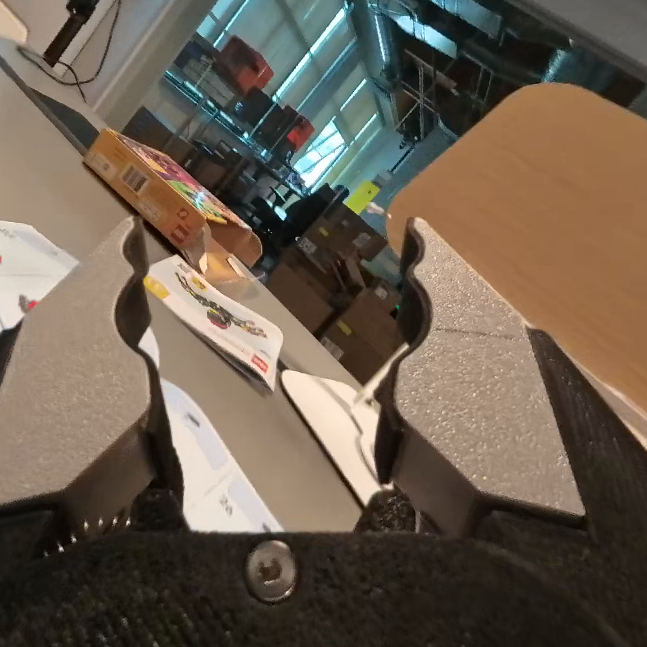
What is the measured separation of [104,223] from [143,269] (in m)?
0.29

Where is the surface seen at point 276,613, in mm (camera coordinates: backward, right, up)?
(-52, -5, -29)

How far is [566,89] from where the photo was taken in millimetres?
422

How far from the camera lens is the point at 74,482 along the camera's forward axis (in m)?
0.06

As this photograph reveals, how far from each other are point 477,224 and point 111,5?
370.5cm

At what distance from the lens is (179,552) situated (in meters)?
0.06

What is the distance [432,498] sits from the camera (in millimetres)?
75

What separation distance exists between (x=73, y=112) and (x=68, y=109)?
0.01m

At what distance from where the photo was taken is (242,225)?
52.8 centimetres

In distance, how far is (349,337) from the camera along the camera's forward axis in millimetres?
2899

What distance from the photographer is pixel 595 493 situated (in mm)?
70

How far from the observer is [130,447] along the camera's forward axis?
6.9 centimetres

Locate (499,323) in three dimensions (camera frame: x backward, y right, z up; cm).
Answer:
(-9.5, 3.4, 0.1)

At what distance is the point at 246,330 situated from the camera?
0.39 meters

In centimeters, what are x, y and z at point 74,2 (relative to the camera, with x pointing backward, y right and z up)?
(-67.7, -44.2, 56.8)
